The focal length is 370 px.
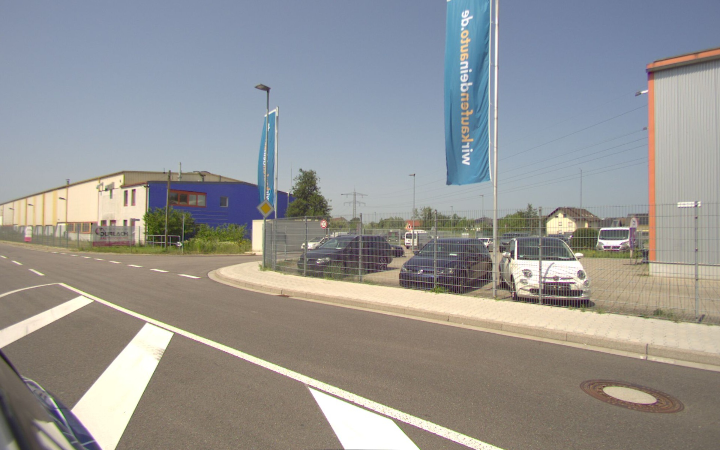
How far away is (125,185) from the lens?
42483 mm

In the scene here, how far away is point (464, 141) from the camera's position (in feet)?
31.3

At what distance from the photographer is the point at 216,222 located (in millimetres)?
42945

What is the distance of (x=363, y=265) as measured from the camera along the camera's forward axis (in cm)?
1126

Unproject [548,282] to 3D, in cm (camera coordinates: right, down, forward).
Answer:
(414, 123, 801)

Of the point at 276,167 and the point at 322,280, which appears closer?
the point at 322,280

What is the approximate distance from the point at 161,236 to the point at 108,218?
13.9 m

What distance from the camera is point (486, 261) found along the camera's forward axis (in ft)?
29.0

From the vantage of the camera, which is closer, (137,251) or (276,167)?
(276,167)

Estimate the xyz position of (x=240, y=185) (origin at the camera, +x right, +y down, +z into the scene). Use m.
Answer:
(-13.77, -4.51, 45.44)

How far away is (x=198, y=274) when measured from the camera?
51.1 feet

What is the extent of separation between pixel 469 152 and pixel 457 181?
78 centimetres

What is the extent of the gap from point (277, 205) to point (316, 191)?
99.3ft

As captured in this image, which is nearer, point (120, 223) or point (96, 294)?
point (96, 294)

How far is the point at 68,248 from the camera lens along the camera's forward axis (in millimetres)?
34628

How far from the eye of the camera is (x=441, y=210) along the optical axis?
31.3 ft

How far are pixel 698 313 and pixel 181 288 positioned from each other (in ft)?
40.0

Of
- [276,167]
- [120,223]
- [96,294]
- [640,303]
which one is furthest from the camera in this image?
[120,223]

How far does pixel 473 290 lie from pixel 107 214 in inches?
1883

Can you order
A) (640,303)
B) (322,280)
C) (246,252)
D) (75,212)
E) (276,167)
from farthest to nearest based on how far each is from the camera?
(75,212)
(246,252)
(276,167)
(322,280)
(640,303)

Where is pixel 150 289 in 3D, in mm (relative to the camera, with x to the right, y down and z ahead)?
(-5794, 1817, 10643)

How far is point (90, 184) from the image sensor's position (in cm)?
4980

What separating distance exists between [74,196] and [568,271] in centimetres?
6528
